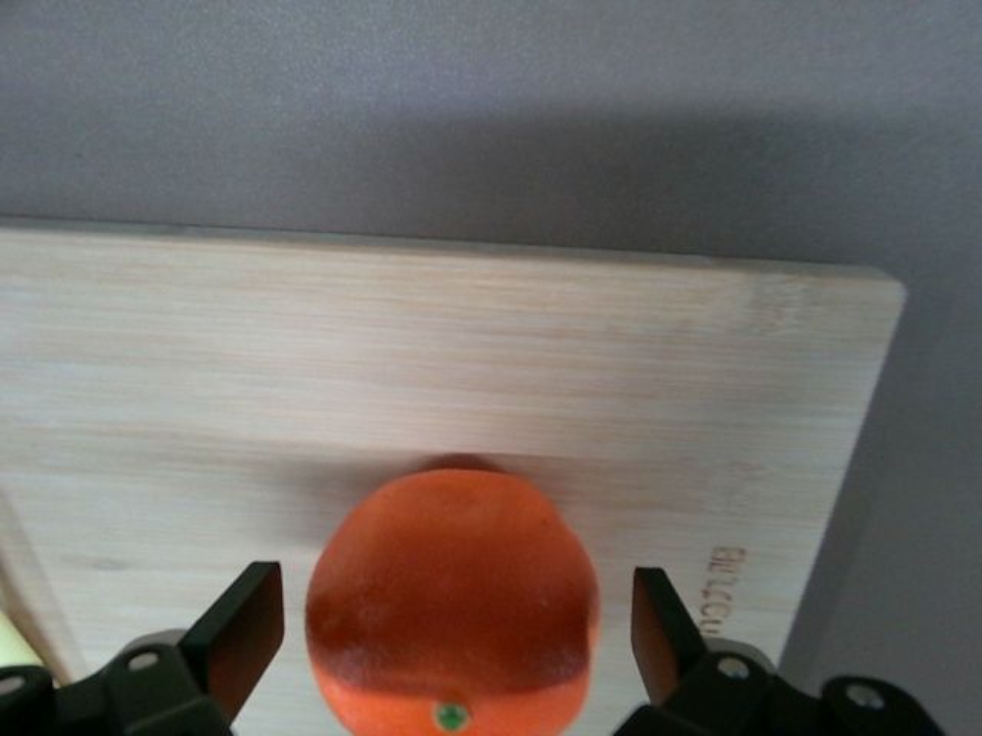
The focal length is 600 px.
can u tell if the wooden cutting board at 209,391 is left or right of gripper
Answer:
Left
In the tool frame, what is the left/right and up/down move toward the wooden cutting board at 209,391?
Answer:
6.9 centimeters to the left, 5.7 centimeters up
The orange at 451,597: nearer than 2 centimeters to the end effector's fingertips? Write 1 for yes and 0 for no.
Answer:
0
